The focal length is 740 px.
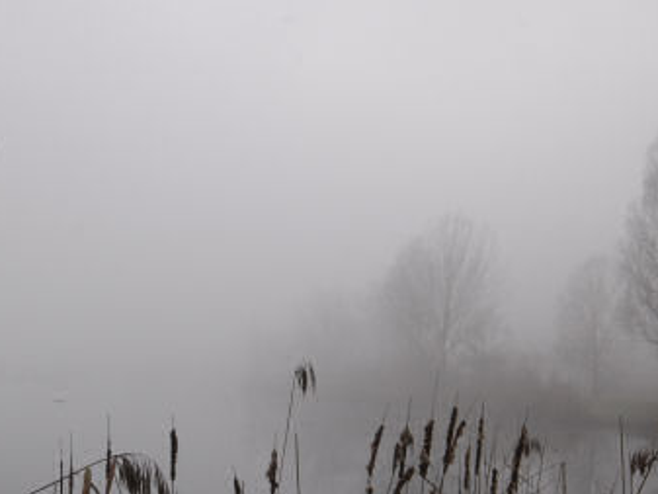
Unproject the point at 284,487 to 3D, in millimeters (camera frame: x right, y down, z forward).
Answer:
(-608, 3197, 9445)

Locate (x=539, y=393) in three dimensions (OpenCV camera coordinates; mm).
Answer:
(6368, 4582, 22944)

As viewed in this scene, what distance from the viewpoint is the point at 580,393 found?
2315cm

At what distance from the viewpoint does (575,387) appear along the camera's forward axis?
24.3 m

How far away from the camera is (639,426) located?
1838 cm

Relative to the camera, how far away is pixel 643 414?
19.1 m

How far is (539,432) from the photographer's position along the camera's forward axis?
17.6 meters

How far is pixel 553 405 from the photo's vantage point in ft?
69.8

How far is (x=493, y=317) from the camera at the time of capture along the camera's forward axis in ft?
106

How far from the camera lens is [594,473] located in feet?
38.3

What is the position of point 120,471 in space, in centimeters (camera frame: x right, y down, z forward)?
(-44, 48, 148)

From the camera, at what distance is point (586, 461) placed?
13.0 metres
